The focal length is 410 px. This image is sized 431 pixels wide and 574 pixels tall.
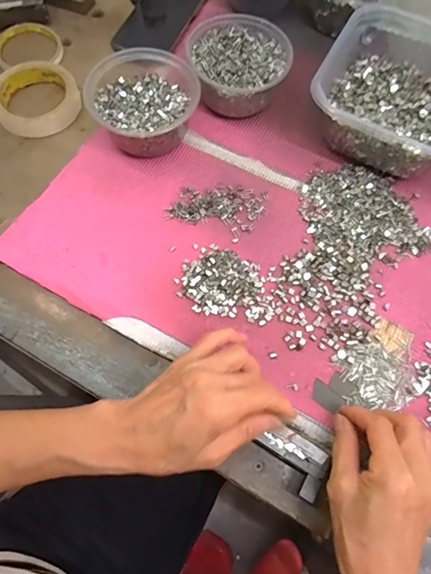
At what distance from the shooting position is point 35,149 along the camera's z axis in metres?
0.47

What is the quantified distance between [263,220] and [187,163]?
0.11m

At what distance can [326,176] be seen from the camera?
44.6cm

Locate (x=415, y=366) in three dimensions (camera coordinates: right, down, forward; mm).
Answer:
(184, 73, 373)

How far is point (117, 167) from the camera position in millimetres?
444

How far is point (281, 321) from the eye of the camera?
0.39m

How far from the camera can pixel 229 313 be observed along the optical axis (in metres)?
0.39

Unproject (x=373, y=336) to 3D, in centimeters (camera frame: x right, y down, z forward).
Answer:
(14.9, 4.6, 38.2)

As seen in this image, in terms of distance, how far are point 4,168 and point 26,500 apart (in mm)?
394

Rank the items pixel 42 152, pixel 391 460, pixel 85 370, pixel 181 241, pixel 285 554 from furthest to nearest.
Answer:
pixel 285 554, pixel 42 152, pixel 181 241, pixel 85 370, pixel 391 460

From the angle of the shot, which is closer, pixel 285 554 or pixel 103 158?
pixel 103 158

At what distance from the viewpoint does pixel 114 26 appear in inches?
20.91

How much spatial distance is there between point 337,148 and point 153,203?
0.21 metres

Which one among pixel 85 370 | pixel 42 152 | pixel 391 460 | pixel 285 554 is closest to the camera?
pixel 391 460

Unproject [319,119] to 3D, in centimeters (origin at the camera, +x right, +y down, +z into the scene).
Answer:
(12.2, -19.7, 47.5)

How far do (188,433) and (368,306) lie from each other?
0.22 metres

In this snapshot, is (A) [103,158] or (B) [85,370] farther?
(A) [103,158]

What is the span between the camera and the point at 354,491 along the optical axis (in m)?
0.28

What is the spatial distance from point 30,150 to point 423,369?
0.47m

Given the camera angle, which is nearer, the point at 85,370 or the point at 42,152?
the point at 85,370

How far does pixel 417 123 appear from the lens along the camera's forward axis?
1.535 ft

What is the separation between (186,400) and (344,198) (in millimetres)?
278

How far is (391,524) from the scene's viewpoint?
0.26 metres
